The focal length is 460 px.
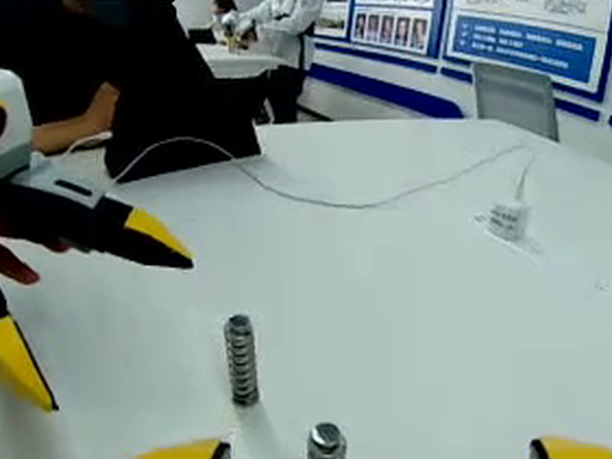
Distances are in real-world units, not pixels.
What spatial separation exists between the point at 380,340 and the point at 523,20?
250.6 cm

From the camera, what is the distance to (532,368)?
0.918 feet

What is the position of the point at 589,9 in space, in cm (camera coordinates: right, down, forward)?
(136.7, -112.1, 178.1)

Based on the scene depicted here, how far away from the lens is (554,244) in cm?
46.2

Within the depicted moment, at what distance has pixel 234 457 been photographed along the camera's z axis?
216 millimetres

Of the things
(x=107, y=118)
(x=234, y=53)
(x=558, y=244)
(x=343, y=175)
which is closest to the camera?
(x=558, y=244)

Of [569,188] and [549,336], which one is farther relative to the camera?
[569,188]

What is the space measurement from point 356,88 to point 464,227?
3520mm

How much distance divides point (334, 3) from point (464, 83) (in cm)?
183.0

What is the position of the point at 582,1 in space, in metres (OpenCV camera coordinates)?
(1.349, -1.179, 1.802)

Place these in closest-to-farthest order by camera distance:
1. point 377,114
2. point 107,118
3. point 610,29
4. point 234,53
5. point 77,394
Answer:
point 77,394, point 107,118, point 610,29, point 234,53, point 377,114

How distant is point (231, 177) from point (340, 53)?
3.656 metres

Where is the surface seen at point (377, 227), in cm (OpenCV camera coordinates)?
(7.5, -0.2, 47.7)

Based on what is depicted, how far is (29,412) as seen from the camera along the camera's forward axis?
22.3cm

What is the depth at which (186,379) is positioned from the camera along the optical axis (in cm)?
26.7

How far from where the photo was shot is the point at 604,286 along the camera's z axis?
0.380m

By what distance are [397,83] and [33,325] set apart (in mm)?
3328

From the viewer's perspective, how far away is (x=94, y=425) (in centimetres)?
22.4

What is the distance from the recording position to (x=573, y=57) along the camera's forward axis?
193.6 centimetres

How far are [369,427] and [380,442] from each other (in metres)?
0.013

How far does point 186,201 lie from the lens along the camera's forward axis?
51.8 centimetres

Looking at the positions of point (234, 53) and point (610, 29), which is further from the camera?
point (234, 53)

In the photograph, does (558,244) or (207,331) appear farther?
(558,244)
